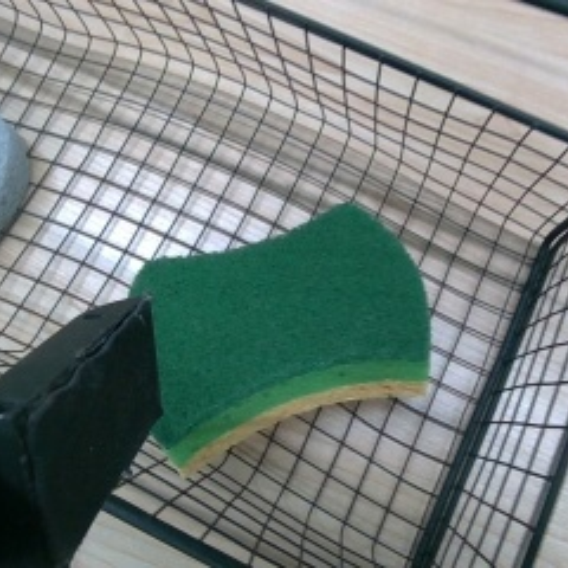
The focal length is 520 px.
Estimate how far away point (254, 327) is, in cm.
16.6
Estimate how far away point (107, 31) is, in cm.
24.6
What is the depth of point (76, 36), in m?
0.245
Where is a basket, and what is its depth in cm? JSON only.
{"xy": [214, 119], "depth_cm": 23.5}
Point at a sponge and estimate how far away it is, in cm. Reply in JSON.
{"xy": [289, 315], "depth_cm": 16.7}
